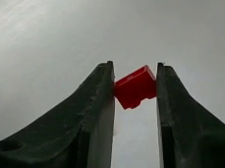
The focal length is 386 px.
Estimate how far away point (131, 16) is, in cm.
32.8
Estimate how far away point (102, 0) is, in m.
0.32
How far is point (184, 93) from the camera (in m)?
0.11
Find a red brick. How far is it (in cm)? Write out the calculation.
Location: (137, 86)
Endpoints: (127, 74), (142, 100)
Span in the image = sqrt((142 - 127)**2 + (100 - 74)**2) = 30 px
True span ~ 1.2 cm
Depth = focal length * true span / span in the image = 386 * 1.2 / 30 = 15.4 cm
